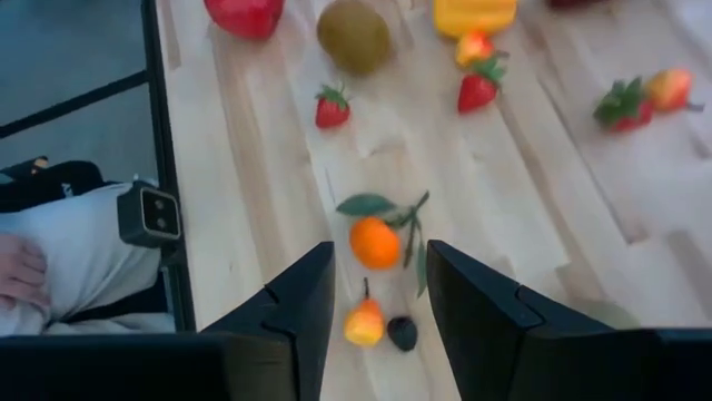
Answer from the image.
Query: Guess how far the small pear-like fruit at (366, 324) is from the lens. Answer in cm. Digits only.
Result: 27.1
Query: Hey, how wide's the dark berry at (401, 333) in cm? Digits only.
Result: 2.3
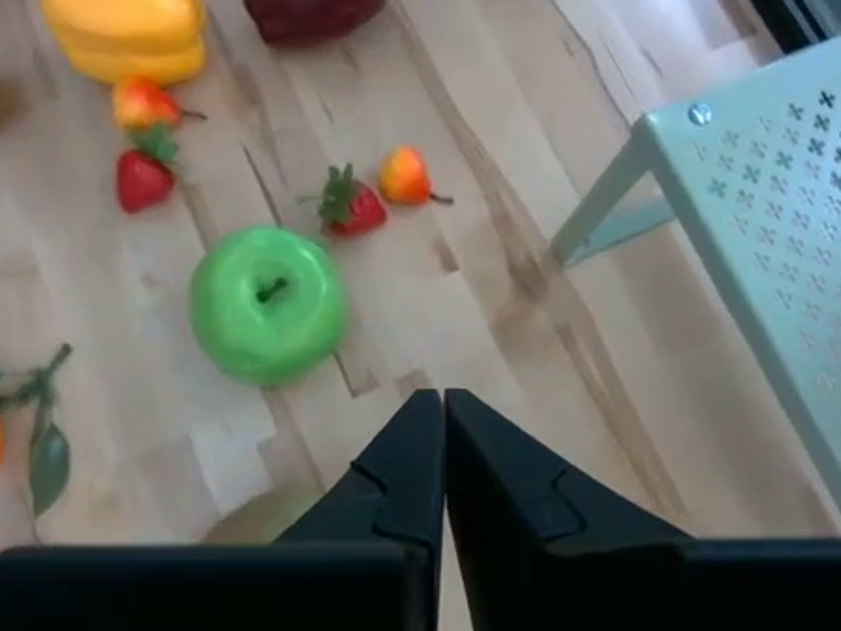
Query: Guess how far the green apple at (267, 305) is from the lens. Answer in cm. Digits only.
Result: 28.1
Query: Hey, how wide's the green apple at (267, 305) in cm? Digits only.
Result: 7.2
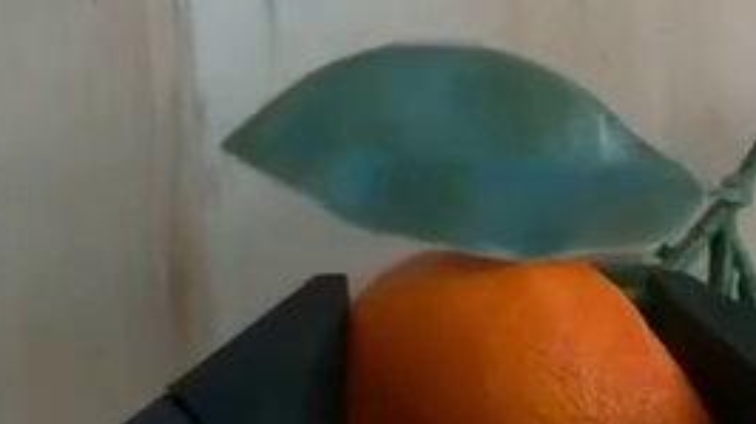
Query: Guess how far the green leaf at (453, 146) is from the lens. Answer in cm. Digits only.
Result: 10.0
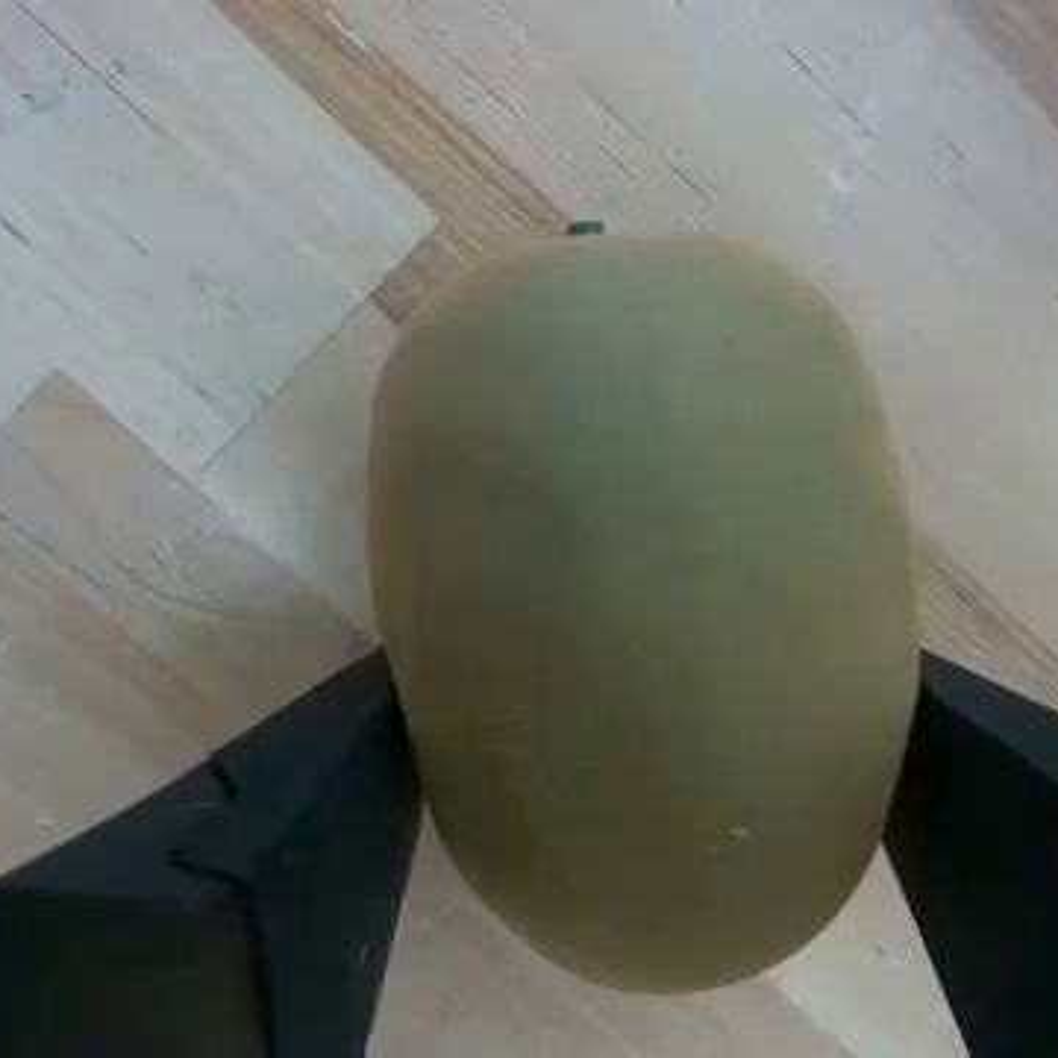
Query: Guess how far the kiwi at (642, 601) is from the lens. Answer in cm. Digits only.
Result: 7.6
